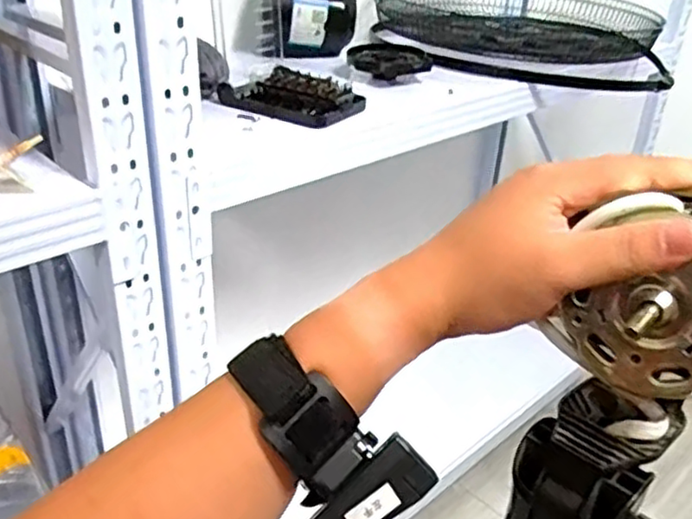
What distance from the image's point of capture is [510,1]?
60.23 inches

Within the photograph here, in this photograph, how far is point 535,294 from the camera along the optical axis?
0.283m

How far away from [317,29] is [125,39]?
53.8 cm

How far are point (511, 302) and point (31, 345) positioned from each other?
3.008 ft

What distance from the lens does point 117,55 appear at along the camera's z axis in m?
0.585

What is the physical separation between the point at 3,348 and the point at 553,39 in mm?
1060

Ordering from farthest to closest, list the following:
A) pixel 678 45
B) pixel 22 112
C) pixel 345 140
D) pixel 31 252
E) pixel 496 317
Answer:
pixel 678 45, pixel 22 112, pixel 345 140, pixel 31 252, pixel 496 317

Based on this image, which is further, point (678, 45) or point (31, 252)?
point (678, 45)

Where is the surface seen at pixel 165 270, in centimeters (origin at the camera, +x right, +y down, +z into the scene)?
(-18.4, 1.1, 68.7)

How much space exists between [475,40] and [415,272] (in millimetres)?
1056

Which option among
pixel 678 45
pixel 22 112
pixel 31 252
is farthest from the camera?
pixel 678 45

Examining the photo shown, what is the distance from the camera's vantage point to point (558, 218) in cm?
29.4

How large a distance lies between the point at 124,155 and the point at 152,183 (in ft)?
0.134

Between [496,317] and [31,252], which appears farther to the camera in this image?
[31,252]

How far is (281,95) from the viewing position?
33.78 inches

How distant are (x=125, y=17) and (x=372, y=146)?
343 mm

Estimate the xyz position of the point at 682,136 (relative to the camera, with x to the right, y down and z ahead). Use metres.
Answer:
(0.777, -0.284, 1.554)

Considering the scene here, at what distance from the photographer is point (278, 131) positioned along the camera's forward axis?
30.66 inches

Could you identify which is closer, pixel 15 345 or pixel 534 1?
pixel 15 345

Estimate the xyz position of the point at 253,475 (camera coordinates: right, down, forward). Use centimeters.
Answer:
(-3.9, 9.1, 28.5)

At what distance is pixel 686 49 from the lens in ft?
4.679

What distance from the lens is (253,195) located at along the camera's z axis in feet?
2.368

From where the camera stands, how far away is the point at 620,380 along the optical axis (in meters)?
0.297
